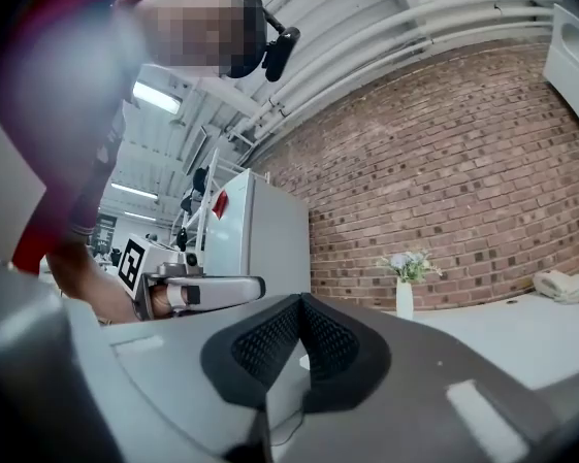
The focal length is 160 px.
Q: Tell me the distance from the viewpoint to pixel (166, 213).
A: ~522 centimetres
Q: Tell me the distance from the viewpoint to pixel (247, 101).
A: ~147 centimetres
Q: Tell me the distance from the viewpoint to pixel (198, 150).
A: ~197 centimetres
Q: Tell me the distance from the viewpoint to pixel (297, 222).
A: ~104 centimetres
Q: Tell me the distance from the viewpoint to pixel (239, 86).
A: ~135 centimetres
